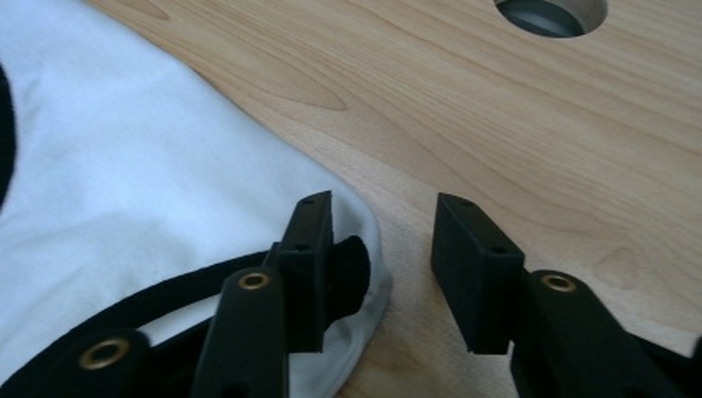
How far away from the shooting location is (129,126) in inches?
4.51

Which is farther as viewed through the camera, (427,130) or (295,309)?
(427,130)

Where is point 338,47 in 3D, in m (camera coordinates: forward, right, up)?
(0.154, -0.005, 0.065)

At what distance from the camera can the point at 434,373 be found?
3.90 inches

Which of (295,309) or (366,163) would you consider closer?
(295,309)

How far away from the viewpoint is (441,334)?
0.104 metres

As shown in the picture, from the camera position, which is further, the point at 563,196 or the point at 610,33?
the point at 610,33

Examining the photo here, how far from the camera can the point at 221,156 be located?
0.106 metres

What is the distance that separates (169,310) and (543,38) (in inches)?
6.78

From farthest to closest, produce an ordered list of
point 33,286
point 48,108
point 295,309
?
point 48,108
point 33,286
point 295,309

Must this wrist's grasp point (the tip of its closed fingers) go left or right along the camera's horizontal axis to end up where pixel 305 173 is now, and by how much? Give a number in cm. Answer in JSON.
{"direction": "left", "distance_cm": 2.2}

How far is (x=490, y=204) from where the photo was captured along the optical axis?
0.121 m

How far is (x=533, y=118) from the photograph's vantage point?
135mm

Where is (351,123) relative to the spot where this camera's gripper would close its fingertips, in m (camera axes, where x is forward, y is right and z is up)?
(0.024, -0.008, 0.035)

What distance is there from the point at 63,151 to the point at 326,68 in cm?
9.7

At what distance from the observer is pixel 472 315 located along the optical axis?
73 millimetres

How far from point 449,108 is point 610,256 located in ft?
0.240

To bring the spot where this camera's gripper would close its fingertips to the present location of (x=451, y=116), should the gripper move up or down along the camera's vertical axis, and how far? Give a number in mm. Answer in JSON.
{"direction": "up", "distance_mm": 38}

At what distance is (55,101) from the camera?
0.121m

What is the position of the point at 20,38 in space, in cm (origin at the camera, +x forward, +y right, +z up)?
(13.0, -11.9, 5.8)

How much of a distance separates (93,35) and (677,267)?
0.692ft

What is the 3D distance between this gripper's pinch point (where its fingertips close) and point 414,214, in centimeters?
1.5

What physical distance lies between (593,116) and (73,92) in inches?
7.35

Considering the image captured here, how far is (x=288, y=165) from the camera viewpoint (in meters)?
0.106

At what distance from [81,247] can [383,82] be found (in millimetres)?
116

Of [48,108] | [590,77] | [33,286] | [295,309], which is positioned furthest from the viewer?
[590,77]

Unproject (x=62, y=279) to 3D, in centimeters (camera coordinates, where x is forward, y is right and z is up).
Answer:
(9.4, -7.6, -2.1)
